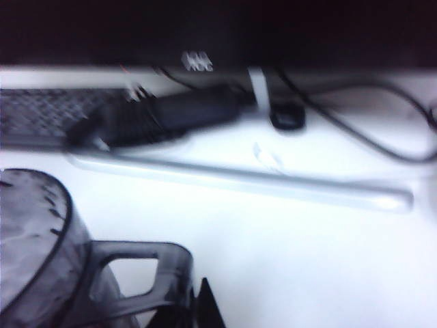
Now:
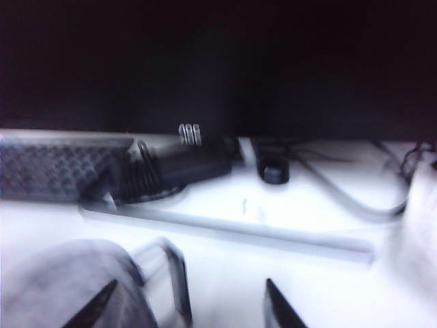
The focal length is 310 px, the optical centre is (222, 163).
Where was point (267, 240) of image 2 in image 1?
[284, 185]
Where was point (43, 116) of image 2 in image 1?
[20, 42]
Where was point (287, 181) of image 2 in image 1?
[303, 126]
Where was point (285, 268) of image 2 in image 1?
[307, 214]
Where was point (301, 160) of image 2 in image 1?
[318, 106]
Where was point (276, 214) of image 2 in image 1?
[293, 159]
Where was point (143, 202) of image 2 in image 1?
[139, 147]
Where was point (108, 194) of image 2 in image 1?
[98, 138]
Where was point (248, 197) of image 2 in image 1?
[259, 141]
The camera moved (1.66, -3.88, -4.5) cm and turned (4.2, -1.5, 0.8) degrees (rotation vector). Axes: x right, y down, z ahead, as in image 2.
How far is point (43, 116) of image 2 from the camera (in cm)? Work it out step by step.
Match in image 1: (20, 42)
Lens distortion: small
Corrected for the turn = (20, 42) rotated by (-4.2, 1.5, -0.8) degrees = (35, 72)
Parallax in y = 72 − 116 = -44 px
Pixels from centre = 72 − 163 = -91 px
Depth = (focal length × move down − pixels from centre × move ahead) ÷ parallax = (310 × (-3.88) − (-91) × (-4.5)) ÷ (-44) = (-1202.8 − 409.5) ÷ (-44) = -1612.3 ÷ (-44) = 36.6 cm
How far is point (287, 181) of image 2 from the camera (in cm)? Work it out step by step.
Match in image 1: (303, 126)
Lens distortion: small
Corrected for the turn = (303, 126) rotated by (-4.2, 1.5, -0.8) degrees = (311, 148)
Parallax in y = 148 − 181 = -33 px
Pixels from centre = 148 − 163 = -15 px
Depth = (focal length × move down − pixels from centre × move ahead) ÷ parallax = (310 × (-3.88) − (-15) × (-4.5)) ÷ (-33) = (-1202.8 − 67.5) ÷ (-33) = -1270.3 ÷ (-33) = 38.5 cm
